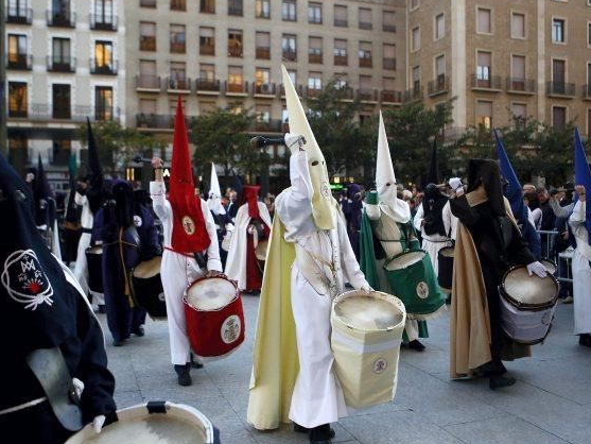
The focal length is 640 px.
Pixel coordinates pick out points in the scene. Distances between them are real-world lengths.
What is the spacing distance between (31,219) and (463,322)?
4.28 m

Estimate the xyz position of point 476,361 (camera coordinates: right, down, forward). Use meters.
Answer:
(1.57, 1.20, 5.45)

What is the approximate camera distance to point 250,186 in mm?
11225

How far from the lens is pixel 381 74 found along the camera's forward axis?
51230 mm

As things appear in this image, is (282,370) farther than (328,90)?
No

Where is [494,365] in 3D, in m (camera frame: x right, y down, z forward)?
(1.73, 1.24, 5.46)

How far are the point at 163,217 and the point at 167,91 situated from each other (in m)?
42.4

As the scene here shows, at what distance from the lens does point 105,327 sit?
8.64 meters

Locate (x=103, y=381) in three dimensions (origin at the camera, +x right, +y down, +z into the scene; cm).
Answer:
(-69, 57, 228)

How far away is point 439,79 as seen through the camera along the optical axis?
46053 millimetres

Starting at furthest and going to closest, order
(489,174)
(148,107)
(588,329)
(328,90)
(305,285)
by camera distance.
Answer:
(148,107)
(328,90)
(588,329)
(489,174)
(305,285)

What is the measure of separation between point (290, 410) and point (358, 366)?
86 cm

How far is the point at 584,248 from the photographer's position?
23.3ft

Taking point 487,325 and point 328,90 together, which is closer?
point 487,325

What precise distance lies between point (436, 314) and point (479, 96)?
4044 cm

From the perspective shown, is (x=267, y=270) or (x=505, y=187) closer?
(x=267, y=270)

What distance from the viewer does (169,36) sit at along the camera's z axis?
47384 millimetres

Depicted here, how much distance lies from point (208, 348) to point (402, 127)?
33.8 m

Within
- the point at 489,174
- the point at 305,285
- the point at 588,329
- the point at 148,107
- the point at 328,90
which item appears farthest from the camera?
the point at 148,107

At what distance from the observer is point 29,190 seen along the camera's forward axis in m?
2.33

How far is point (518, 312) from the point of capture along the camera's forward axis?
5241mm

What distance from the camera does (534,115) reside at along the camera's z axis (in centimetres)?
4600

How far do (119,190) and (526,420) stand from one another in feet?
16.0
